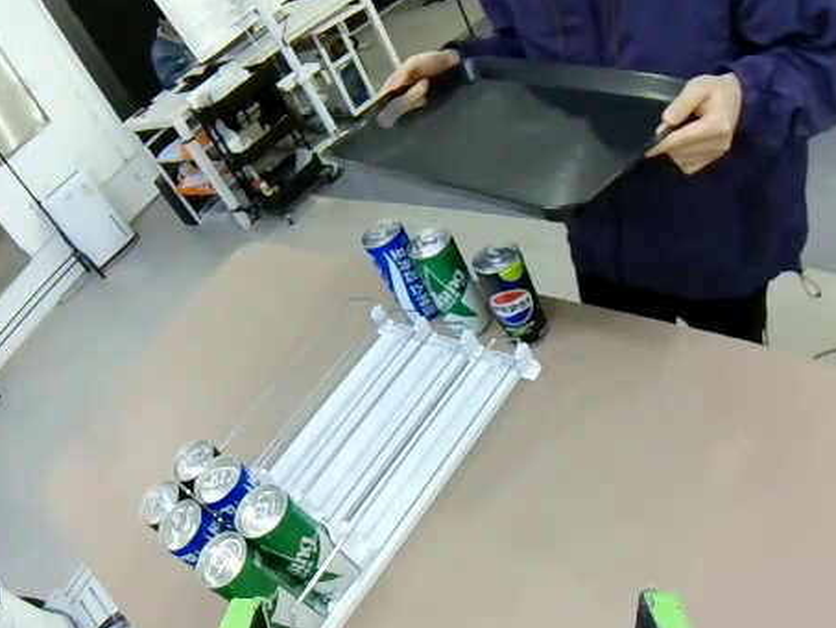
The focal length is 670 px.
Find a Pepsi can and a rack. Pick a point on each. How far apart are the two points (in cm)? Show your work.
Pepsi can: pixel (501, 270), depth ≈ 65.9 cm
Rack: pixel (406, 394), depth ≈ 75.3 cm
Offset in the image plane ≈ 15.9 cm
Depth offset = 75.3 - 65.9 = 9.4 cm
Total distance = √(offset in the image plane² + depth offset²) = √(15.9² + 9.4²) = 18.5 cm
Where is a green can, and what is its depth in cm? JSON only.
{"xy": [268, 519], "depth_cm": 52.3}
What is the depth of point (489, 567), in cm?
58.7
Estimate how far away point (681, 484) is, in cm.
56.7
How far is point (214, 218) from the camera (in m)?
3.36
